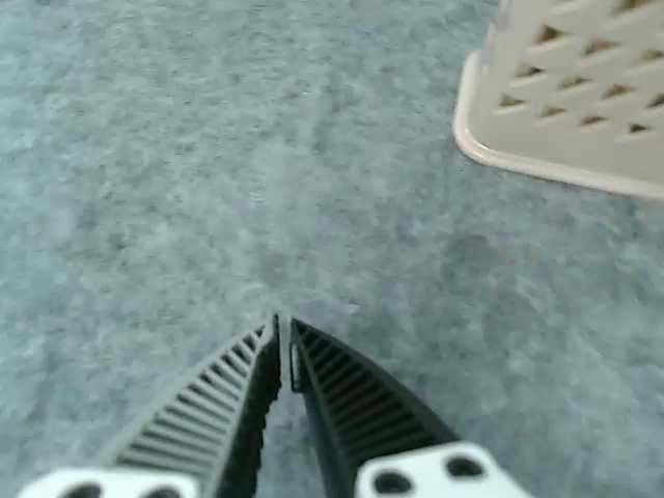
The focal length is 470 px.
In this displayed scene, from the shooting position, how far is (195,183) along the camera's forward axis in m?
0.213

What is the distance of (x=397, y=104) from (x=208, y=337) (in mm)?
144

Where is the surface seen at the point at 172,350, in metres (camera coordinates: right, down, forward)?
(-0.061, 0.038, 0.180)

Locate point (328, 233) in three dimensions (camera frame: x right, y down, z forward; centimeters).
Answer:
(-0.1, -0.8, 20.3)

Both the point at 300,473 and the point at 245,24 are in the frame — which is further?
the point at 245,24

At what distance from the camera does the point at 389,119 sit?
0.754 feet

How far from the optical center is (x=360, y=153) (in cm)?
22.1

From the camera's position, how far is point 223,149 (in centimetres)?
22.1

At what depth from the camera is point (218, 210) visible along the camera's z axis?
20.7cm

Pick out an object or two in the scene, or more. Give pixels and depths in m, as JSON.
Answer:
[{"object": "basket", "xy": [581, 115], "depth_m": 0.187}]

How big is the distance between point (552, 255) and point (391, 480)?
0.156 metres

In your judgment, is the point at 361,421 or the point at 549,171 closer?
the point at 361,421

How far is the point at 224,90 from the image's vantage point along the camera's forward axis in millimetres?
237

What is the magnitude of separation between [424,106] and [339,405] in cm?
17.9

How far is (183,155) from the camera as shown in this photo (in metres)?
0.219

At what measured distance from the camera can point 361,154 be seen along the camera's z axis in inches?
8.69

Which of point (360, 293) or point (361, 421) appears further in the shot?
point (360, 293)

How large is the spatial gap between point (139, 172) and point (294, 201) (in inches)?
2.86
